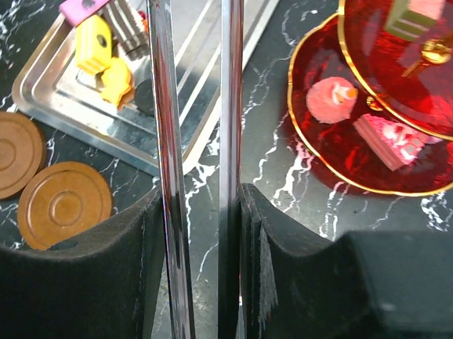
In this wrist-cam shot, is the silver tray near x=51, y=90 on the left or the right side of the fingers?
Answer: left
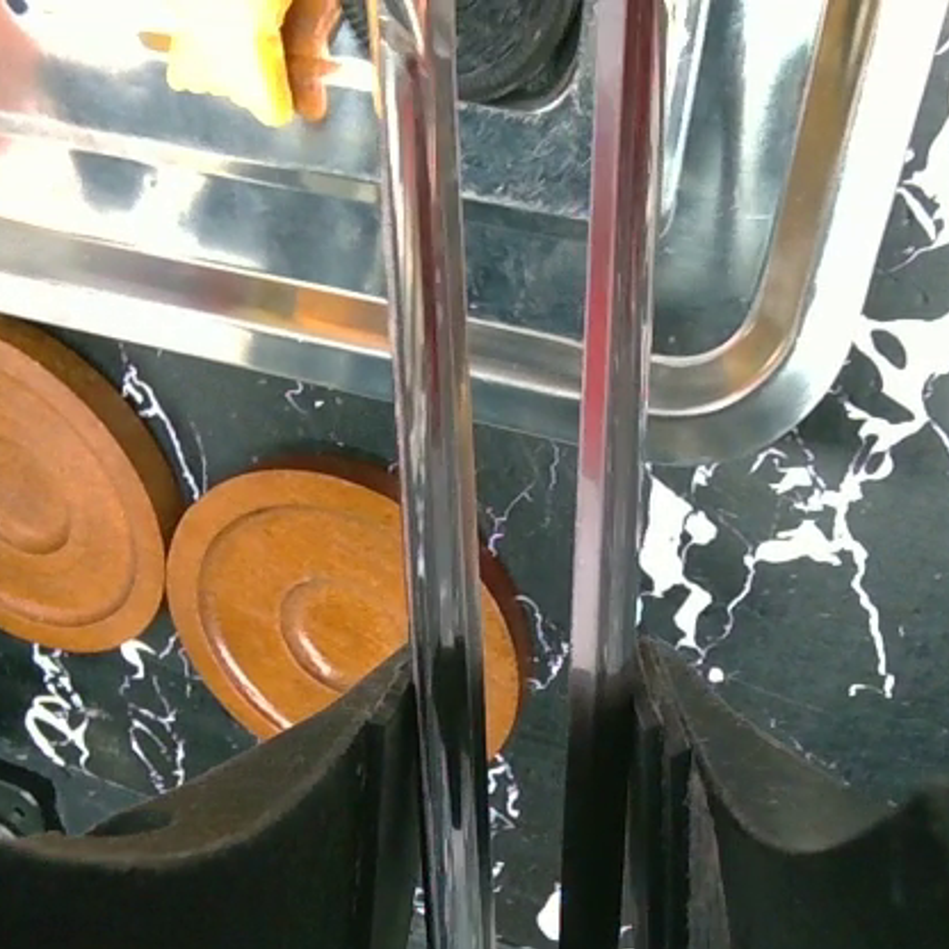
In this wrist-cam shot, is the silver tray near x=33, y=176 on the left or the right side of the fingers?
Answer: left
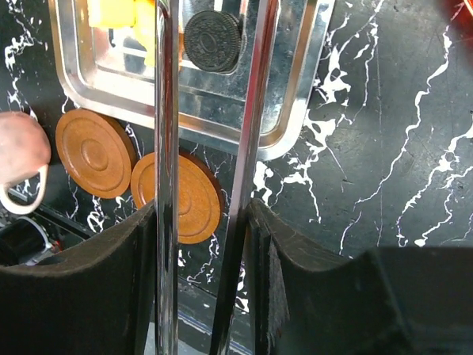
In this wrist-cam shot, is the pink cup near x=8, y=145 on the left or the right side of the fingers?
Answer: left
